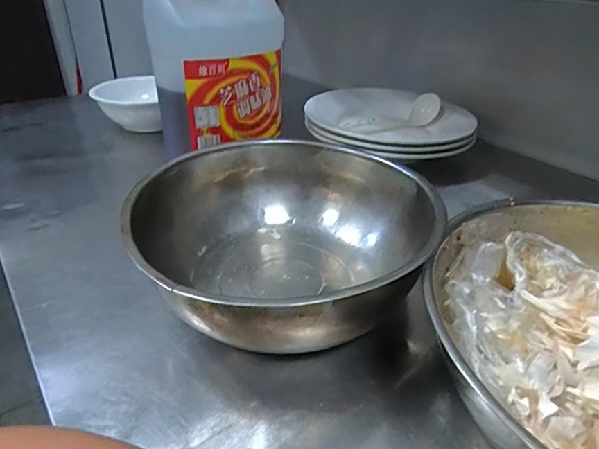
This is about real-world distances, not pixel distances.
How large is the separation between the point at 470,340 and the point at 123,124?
2.452ft

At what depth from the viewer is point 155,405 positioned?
0.34 meters

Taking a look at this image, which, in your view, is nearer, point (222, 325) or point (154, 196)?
point (222, 325)

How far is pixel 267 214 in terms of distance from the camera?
0.52 meters

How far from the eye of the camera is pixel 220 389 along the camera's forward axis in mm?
346

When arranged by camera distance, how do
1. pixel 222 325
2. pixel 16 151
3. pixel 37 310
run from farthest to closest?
1. pixel 16 151
2. pixel 37 310
3. pixel 222 325

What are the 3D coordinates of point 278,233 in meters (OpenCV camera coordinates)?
(-0.026, 0.011, 0.524)

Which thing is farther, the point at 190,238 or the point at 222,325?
the point at 190,238

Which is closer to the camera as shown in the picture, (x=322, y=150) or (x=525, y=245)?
(x=525, y=245)

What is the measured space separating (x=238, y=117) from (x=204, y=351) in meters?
0.35

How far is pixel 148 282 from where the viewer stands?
0.46 m

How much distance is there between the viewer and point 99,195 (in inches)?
26.47

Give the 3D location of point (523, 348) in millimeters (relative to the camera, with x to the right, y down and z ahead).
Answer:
(179, 99, 339)

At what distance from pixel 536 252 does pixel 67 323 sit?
1.537ft

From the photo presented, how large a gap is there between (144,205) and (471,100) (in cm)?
74.7

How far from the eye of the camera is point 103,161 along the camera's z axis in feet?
2.44

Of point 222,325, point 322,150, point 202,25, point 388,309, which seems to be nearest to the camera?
point 222,325

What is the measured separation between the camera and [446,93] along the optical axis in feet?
3.72

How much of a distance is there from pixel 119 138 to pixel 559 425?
2.578 ft

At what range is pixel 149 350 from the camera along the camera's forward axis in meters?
0.38

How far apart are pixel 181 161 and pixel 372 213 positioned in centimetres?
22.5

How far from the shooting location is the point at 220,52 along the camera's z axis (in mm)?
631

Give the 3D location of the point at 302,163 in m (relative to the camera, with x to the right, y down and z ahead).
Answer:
(0.004, -0.075, 0.525)
